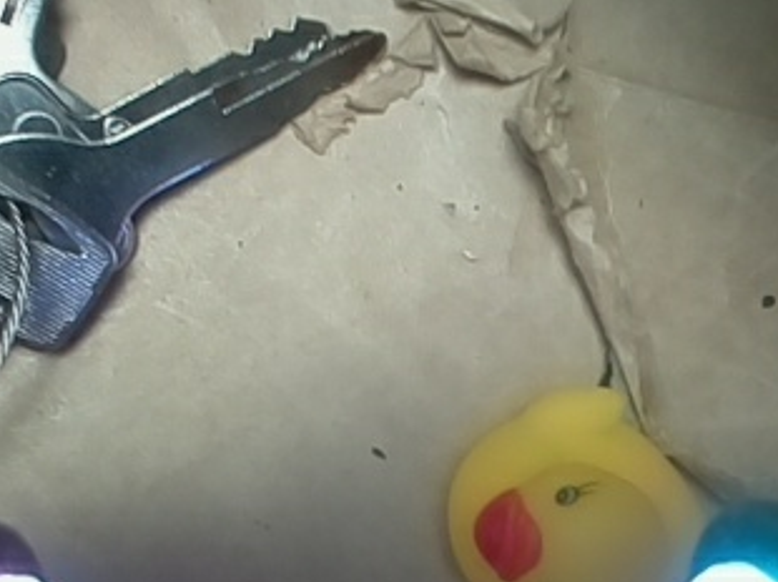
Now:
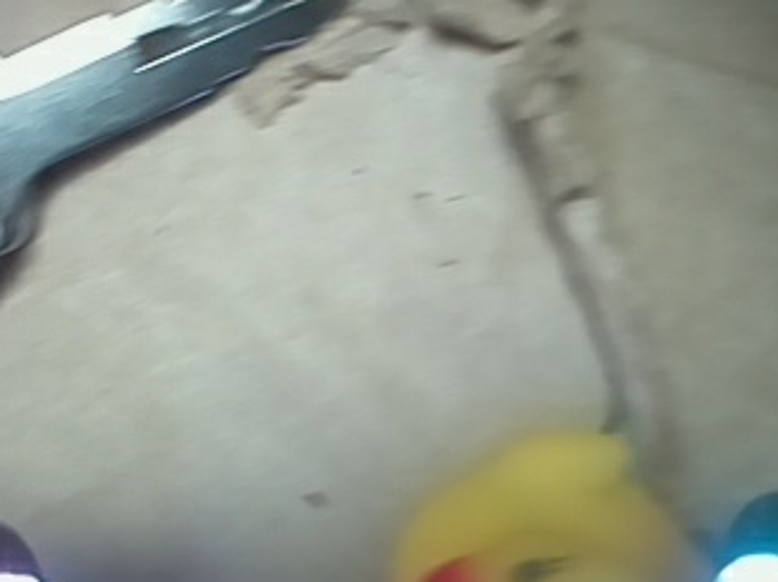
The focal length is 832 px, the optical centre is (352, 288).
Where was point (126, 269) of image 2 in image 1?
[215, 278]
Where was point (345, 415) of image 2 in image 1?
[400, 384]
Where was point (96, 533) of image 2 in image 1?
[209, 491]
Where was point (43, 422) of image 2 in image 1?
[157, 407]
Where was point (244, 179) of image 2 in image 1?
[306, 199]
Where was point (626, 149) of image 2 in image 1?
[609, 162]
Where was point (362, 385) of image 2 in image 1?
[412, 360]
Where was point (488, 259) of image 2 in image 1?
[505, 255]
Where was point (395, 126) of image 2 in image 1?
[426, 150]
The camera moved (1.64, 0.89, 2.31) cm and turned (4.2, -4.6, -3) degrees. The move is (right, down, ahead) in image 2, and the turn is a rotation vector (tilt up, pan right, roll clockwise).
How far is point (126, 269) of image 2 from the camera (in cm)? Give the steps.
Match in image 1: (215, 278)
Lens distortion: small
With the camera's turn undone = (215, 278) rotated by (-4.2, 4.6, 3) degrees = (282, 333)
Shift in x = 282 − 126 = 156 px
Pixels from centre = 282 − 352 = -70 px
Depth = (focal length × move right − pixels from centre × move ahead) / shift = (832 × 1.64 − (-70) × 2.31) / 156 = (1364.48 − (-161.7)) / 156 = 1526.18 / 156 = 9.8 cm
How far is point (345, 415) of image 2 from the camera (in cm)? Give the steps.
Match in image 1: (400, 384)
Lens distortion: small
With the camera's turn undone = (400, 384) rotated by (-4.2, 4.6, 3) degrees = (462, 452)
Shift in x = 462 − 345 = 117 px
Pixels from centre = 462 − 352 = 110 px
Depth = (focal length × move right − pixels from centre × move ahead) / shift = (832 × 1.64 − 110 × 2.31) / 117 = (1364.48 − 254.1) / 117 = 1110.38 / 117 = 9.5 cm
